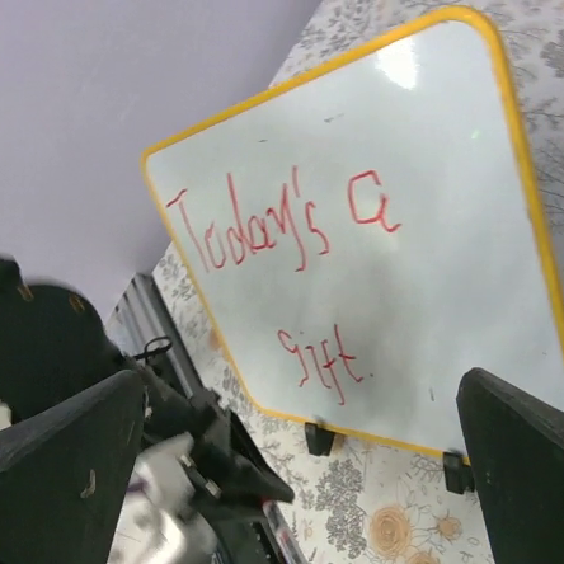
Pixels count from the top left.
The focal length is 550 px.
The distance from the gripper fingertips to the whiteboard at column 348, row 202 is what?
A: 4.5 inches B: 8.4 inches
-> B
